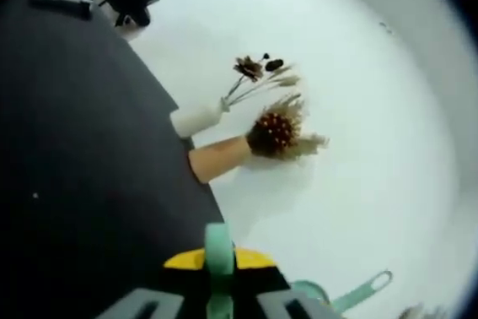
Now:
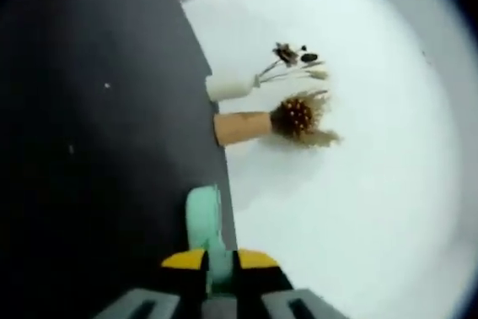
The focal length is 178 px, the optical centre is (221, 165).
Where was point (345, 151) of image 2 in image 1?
[333, 153]
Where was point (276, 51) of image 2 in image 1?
[237, 67]
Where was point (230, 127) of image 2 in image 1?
[209, 161]
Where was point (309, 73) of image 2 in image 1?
[278, 82]
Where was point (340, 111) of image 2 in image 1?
[317, 112]
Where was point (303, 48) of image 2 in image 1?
[266, 56]
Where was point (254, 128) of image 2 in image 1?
[233, 156]
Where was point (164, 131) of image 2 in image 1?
[127, 206]
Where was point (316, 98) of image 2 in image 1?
[291, 105]
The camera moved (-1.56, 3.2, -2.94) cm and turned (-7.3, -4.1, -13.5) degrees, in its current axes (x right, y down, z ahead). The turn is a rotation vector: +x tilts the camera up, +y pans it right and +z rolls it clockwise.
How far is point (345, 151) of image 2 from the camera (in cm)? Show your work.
Same point in image 1: (333, 153)
Lens distortion: too large to triangulate
Depth ≈ 50.6 cm
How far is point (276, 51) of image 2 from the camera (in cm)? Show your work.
Same point in image 1: (237, 67)
Lens distortion: too large to triangulate
Depth ≈ 33.3 cm
